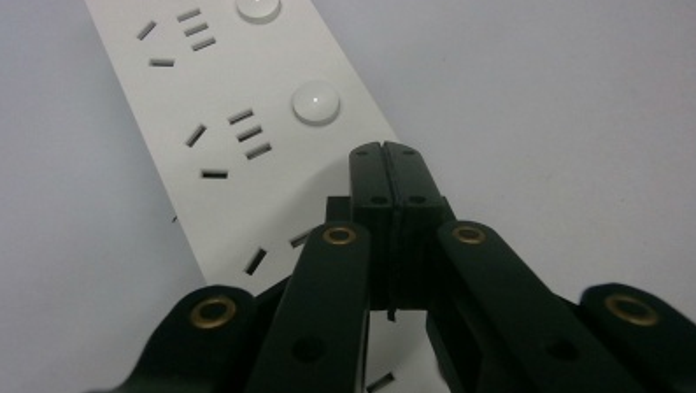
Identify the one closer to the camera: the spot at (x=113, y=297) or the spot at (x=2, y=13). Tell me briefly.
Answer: It's the spot at (x=113, y=297).
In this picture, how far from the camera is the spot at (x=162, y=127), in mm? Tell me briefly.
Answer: Roughly 114 mm.
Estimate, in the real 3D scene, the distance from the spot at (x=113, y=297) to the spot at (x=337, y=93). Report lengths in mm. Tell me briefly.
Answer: Best guess: 101 mm.
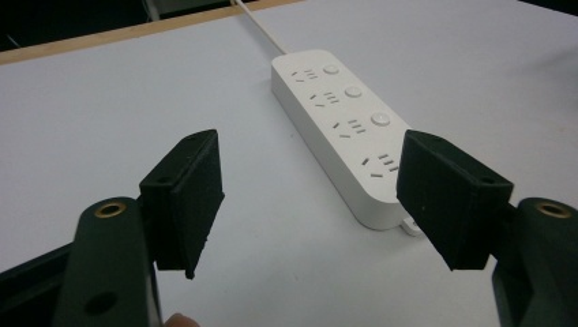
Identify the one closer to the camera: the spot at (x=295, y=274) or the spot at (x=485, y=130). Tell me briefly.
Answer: It's the spot at (x=295, y=274).
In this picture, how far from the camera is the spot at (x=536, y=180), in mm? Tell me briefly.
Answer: Roughly 232 mm.
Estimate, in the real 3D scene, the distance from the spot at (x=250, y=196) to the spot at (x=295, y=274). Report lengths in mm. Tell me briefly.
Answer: Best guess: 69 mm.
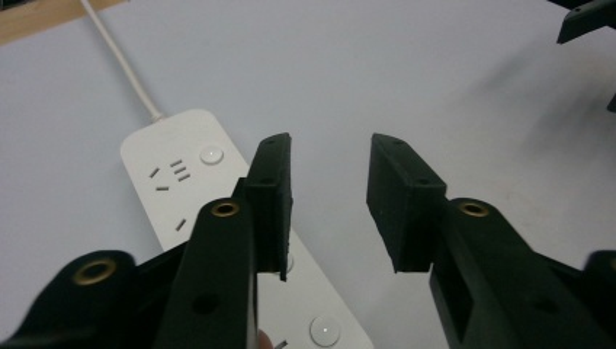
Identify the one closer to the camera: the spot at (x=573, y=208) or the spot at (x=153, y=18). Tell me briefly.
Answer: It's the spot at (x=573, y=208).
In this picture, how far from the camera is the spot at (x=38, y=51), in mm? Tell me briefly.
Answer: Roughly 299 mm.
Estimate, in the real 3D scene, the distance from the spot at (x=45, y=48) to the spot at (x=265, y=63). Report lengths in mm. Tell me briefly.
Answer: Best guess: 211 mm.
